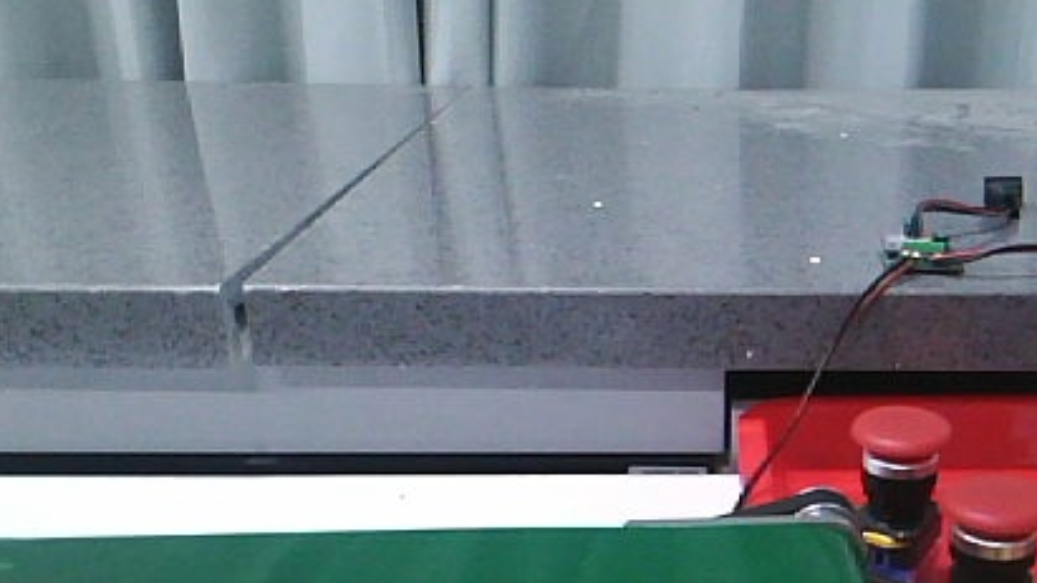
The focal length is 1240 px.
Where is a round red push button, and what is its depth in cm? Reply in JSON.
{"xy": [891, 432], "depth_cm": 46.0}
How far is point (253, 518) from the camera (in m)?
0.566
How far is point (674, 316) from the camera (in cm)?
56.3
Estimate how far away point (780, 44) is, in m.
1.189
